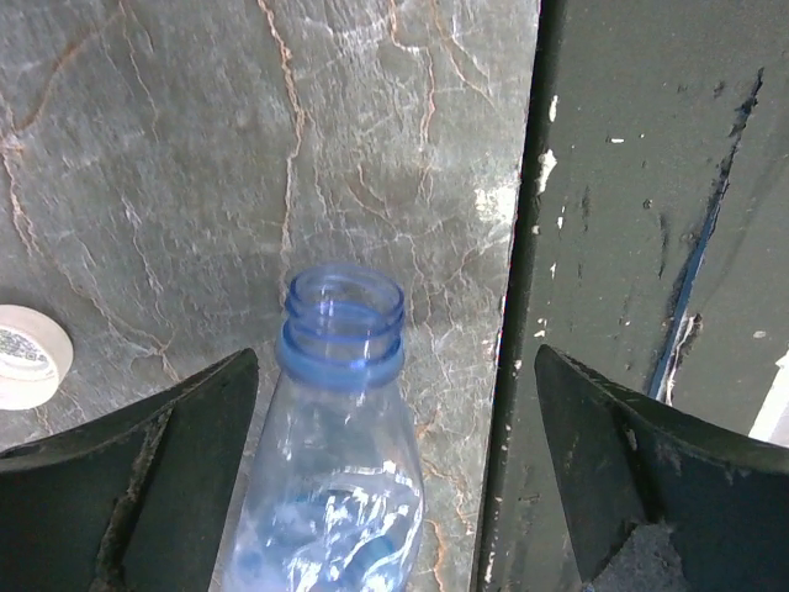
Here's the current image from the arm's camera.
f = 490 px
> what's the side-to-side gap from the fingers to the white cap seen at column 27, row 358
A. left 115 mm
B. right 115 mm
A
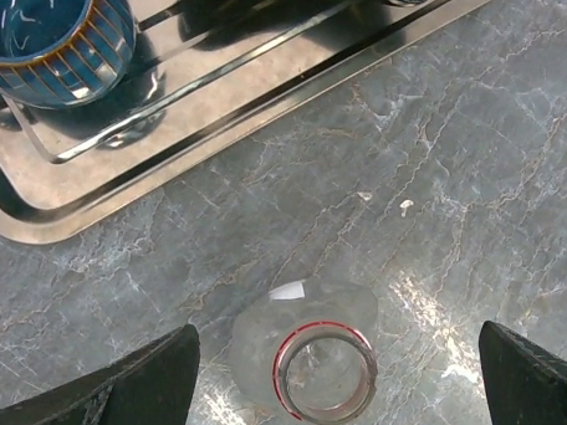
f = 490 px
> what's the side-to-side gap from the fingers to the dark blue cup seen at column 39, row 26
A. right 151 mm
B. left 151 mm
B
